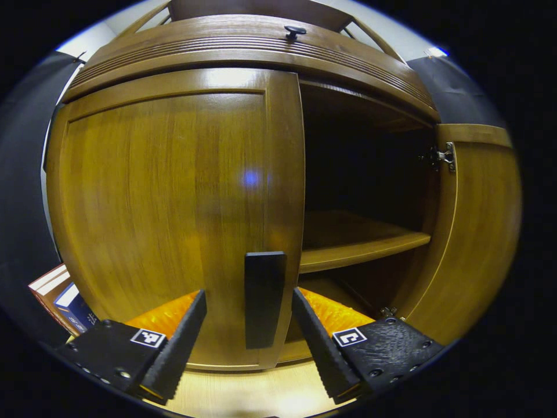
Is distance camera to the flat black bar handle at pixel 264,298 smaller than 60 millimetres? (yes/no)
no
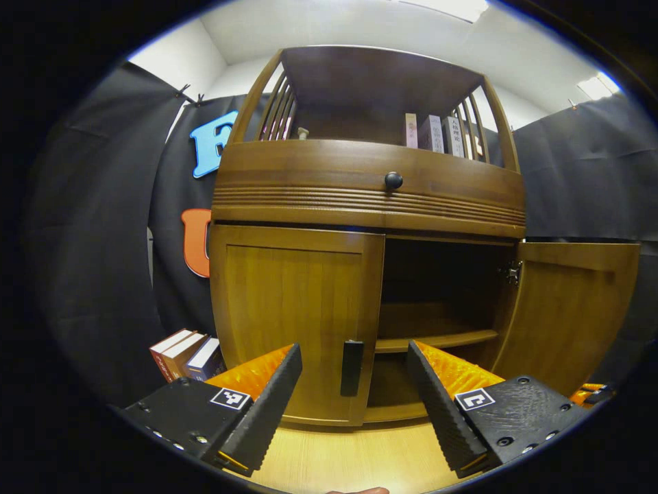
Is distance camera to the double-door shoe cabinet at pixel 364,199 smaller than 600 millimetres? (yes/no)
yes
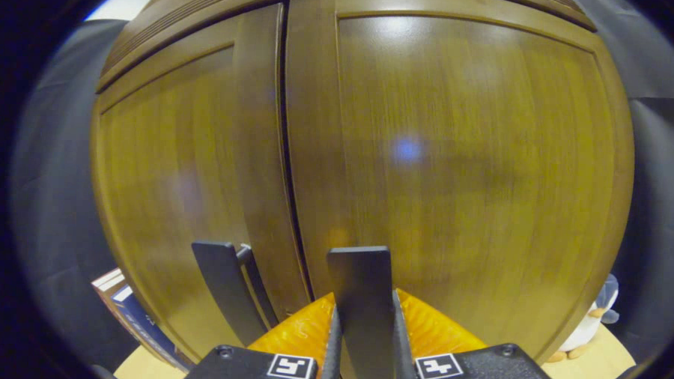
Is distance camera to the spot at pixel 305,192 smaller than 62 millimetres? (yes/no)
no
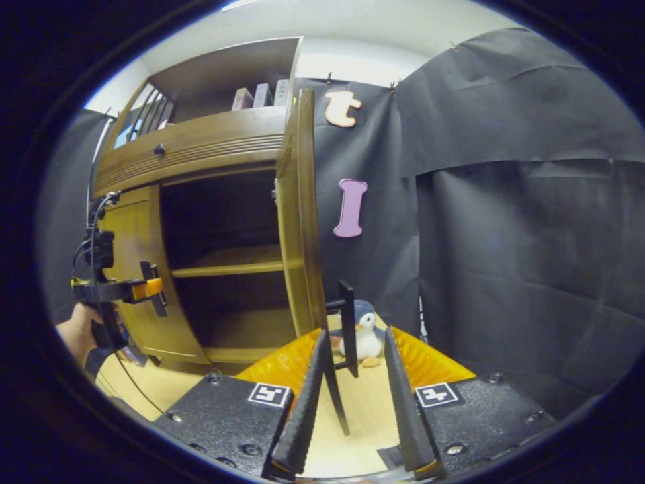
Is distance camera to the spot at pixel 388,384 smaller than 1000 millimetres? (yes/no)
yes
